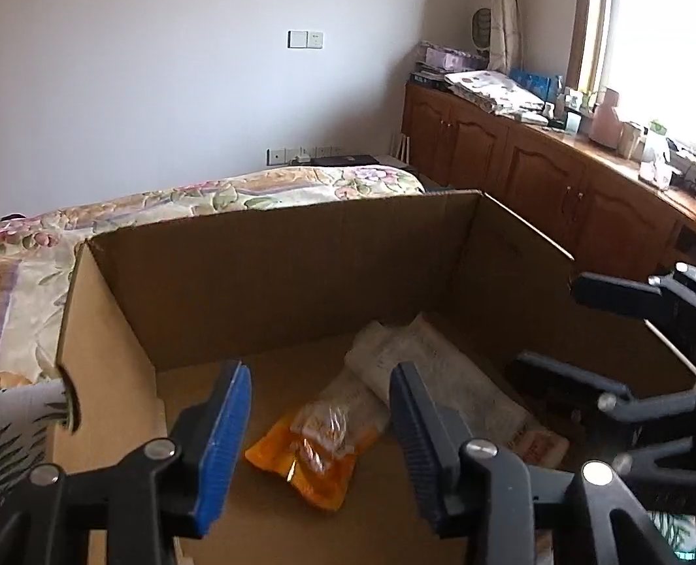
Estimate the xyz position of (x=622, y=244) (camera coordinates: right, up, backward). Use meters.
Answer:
(0.902, 0.115, -1.089)

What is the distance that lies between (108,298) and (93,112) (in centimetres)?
169.6

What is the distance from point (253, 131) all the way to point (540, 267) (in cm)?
179.3

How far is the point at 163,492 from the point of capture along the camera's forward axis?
65 mm

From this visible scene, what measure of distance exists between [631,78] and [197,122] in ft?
6.586

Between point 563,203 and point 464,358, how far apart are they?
4.106 feet

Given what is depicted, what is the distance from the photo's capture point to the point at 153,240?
224 mm

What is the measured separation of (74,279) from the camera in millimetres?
172

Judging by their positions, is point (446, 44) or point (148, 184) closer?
point (148, 184)

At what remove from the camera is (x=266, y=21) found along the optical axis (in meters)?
1.496

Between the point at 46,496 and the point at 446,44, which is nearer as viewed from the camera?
the point at 46,496

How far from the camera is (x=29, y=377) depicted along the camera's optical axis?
0.488m

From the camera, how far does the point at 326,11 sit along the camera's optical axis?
1.571m

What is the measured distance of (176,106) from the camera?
1.564 metres

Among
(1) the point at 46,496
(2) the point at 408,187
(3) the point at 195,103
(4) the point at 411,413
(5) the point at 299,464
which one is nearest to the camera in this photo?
(1) the point at 46,496

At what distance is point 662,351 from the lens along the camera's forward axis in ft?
0.600

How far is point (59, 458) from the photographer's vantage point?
0.103 meters

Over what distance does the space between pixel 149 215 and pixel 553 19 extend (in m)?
1.877

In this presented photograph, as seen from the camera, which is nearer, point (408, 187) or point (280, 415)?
point (280, 415)

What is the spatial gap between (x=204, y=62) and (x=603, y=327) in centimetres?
180.4

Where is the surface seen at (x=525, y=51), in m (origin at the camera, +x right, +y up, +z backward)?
(0.899, 1.128, -1.609)

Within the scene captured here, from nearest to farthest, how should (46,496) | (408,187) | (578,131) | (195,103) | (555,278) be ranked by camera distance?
(46,496), (555,278), (408,187), (578,131), (195,103)

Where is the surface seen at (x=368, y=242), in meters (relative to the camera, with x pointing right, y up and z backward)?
(0.015, 0.030, -0.293)
